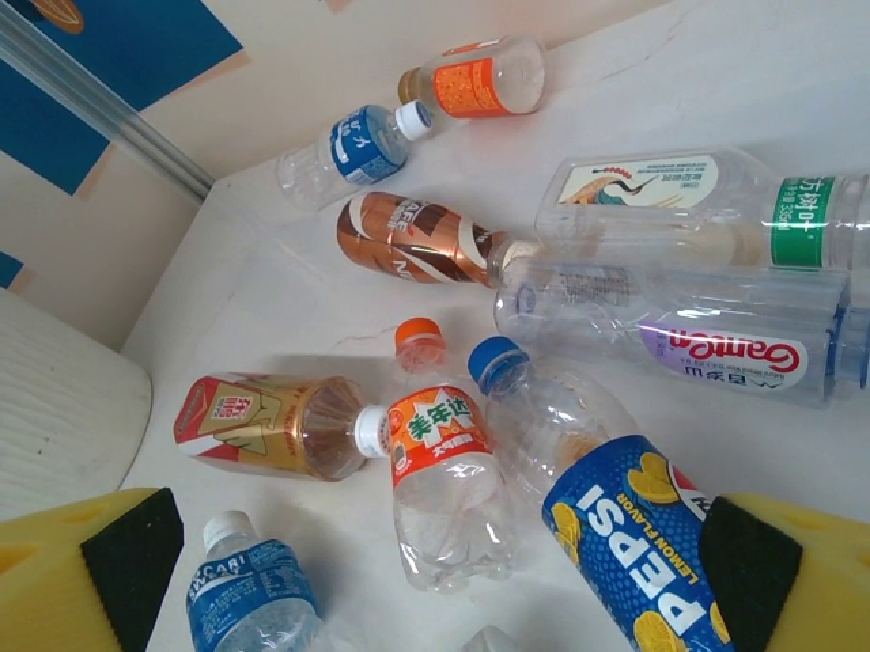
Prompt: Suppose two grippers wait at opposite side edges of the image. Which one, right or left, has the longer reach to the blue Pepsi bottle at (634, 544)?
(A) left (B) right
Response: A

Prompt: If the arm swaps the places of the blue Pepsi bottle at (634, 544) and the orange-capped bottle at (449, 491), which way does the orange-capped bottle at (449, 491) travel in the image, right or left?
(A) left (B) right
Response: B

